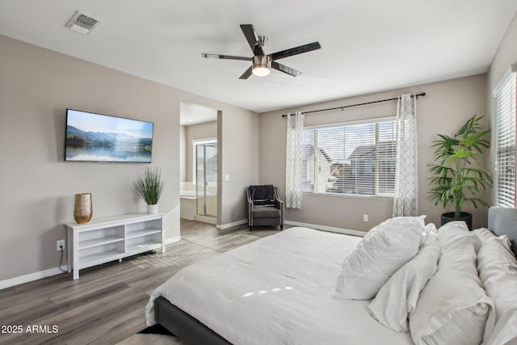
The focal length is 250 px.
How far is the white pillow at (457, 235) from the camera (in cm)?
178.8
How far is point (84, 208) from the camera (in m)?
2.97
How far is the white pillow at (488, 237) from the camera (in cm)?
162.7
